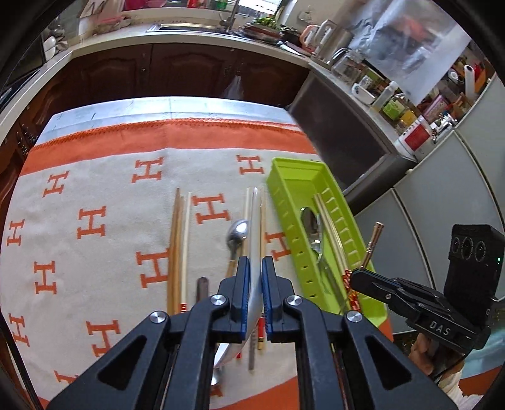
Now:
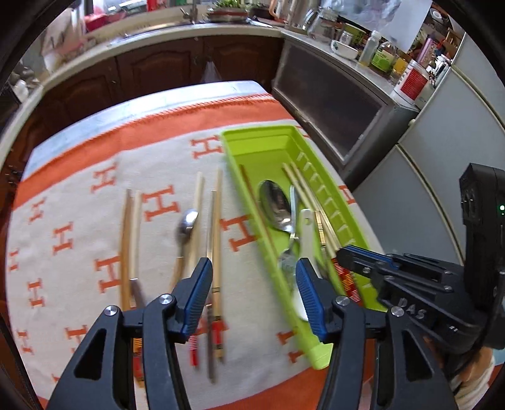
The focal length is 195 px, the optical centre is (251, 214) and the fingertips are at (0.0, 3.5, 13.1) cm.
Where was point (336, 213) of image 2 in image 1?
[350, 240]
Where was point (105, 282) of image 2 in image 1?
[147, 277]
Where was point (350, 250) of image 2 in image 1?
[367, 274]
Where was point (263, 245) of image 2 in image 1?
[302, 259]
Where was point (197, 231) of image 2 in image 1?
[247, 240]
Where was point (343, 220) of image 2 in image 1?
[355, 246]
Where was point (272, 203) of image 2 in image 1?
[309, 227]
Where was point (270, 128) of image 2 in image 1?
[308, 163]
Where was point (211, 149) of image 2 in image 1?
[255, 168]
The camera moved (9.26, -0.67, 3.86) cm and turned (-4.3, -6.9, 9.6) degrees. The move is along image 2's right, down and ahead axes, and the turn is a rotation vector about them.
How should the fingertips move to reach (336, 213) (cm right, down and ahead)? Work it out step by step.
Same point in image 1: (350, 240)
Lens distortion: too large to triangulate
Depth ≈ 23.3 cm
Right of the camera ≈ 11.0 cm
Down from the camera ≈ 0.0 cm
Offset = (right, down, depth) − fingertips = (11.0, 0.0, 23.3) − (0.0, 3.5, 13.1) = (11.0, -3.5, 10.2) cm
Between the fingers? no
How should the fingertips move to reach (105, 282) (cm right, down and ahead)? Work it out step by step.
Same point in image 1: (147, 277)
Lens distortion: too large to triangulate
Depth ≈ 17.3 cm
Right of the camera ≈ -17.5 cm
Down from the camera ≈ 8.2 cm
Offset = (right, down, depth) − fingertips = (-17.5, 8.2, 17.3) − (0.0, 3.5, 13.1) = (-17.5, 4.7, 4.2) cm
Between the fingers? no
